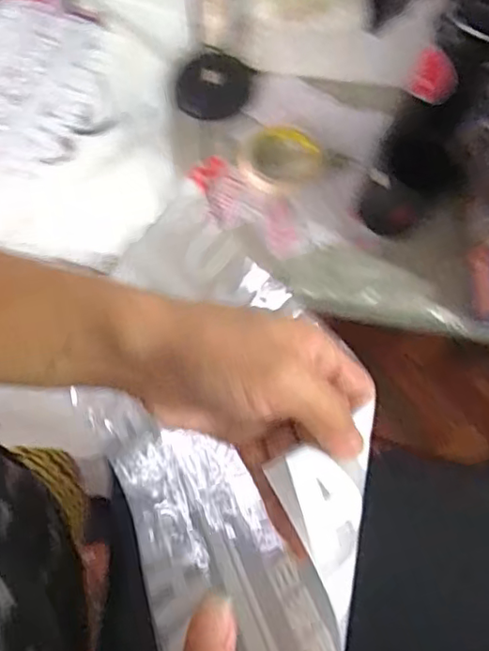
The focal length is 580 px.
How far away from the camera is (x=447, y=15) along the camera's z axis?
20.34 inches

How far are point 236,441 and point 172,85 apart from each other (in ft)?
1.802

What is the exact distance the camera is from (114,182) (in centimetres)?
67.3

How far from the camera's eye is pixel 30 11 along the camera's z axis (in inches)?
29.08

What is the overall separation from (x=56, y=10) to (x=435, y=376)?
132.3 centimetres

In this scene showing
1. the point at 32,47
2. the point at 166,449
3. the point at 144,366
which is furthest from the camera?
the point at 32,47

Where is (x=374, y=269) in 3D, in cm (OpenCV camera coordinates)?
(14.4, -6.6, 67.0)

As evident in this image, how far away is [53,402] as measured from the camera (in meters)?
0.862

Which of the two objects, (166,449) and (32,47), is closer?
(166,449)

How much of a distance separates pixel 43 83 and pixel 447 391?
1.312 meters

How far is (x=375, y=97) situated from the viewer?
0.735 m

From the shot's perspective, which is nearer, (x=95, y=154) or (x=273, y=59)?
(x=95, y=154)

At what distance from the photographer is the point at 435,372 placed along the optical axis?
1.658m

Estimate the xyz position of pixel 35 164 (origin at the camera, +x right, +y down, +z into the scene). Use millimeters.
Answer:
(-249, -190, 649)

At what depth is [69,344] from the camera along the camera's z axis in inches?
11.06

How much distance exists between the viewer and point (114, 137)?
675 mm

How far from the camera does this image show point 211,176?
0.689 meters

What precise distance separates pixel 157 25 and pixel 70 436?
608 millimetres

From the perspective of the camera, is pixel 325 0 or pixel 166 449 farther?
pixel 325 0

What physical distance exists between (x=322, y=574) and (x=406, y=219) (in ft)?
1.574

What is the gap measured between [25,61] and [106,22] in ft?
0.436

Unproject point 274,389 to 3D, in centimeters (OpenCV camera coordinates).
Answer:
(1.2, 2.6, 26.0)

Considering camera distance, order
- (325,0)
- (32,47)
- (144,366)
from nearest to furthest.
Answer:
(144,366) < (325,0) < (32,47)
